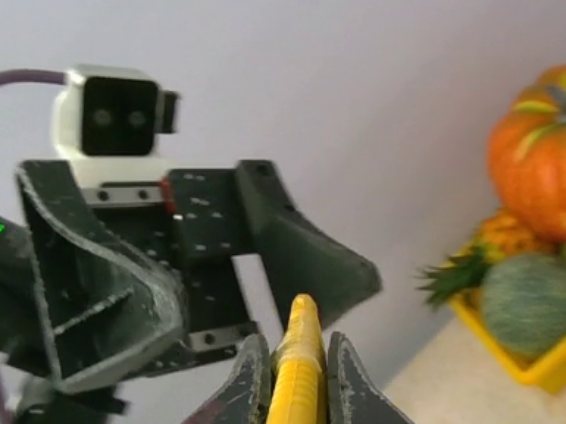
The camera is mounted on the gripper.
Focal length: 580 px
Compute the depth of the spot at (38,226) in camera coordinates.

24.8 centimeters, roughly.

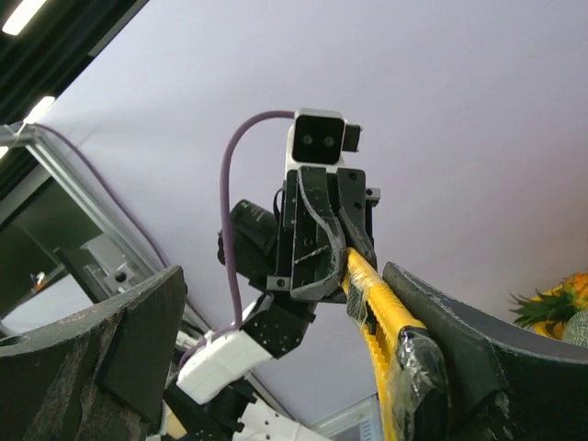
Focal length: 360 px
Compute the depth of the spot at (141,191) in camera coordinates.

78.4 centimeters, roughly.

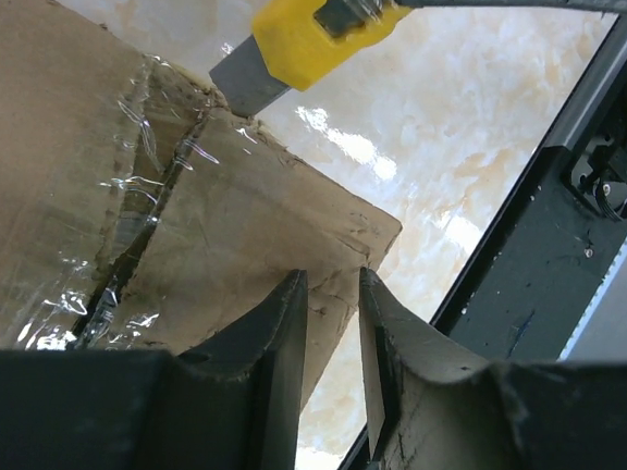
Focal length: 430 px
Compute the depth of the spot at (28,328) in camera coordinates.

12.5 centimeters, roughly.

